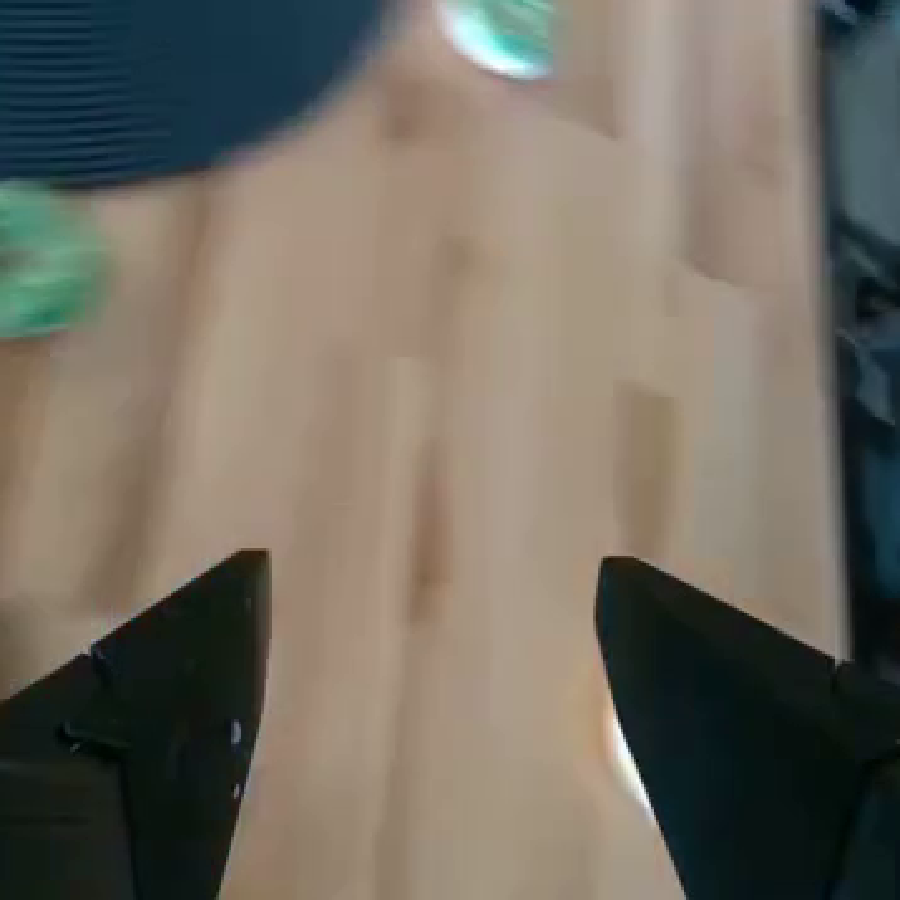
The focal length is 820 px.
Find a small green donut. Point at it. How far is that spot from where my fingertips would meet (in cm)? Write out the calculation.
Where the fingertips would meet: at (452, 599), depth ≈ 11.0 cm
Small green donut: at (16, 257), depth ≈ 25.1 cm
Forward = object depth − fingertip depth = 25.1 − 11.0 = 14.1 cm
Right of the fingertips ≈ -12.2 cm
Down from the fingertips ≈ -8.1 cm
Straight-line distance = √(forward² + right² + down²) = √(14.1² + (-12.2)² + (-8.1)²) = 20.3 cm
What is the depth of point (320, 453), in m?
0.29
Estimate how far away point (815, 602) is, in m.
0.37
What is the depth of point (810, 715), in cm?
6.5
